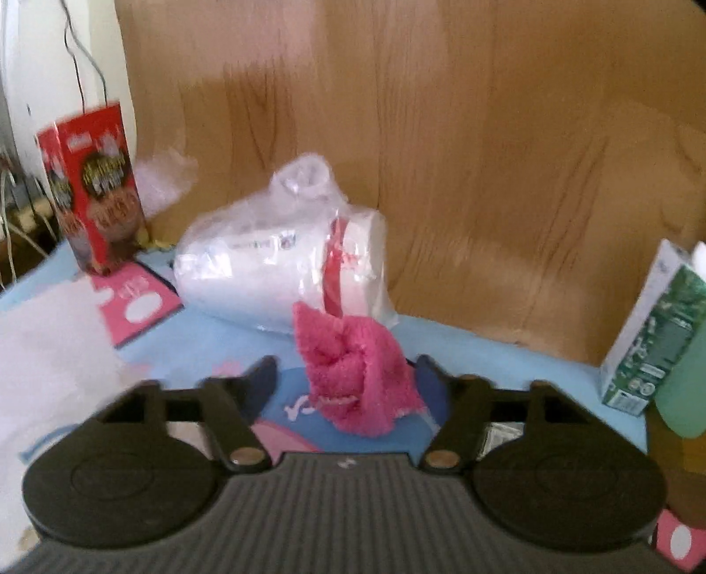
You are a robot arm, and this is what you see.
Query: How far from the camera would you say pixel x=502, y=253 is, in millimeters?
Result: 246 millimeters
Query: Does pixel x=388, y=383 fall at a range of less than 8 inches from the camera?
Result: yes
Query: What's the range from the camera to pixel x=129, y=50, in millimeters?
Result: 317 millimeters
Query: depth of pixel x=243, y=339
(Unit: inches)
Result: 9.3 inches
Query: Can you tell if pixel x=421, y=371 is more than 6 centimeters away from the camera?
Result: yes
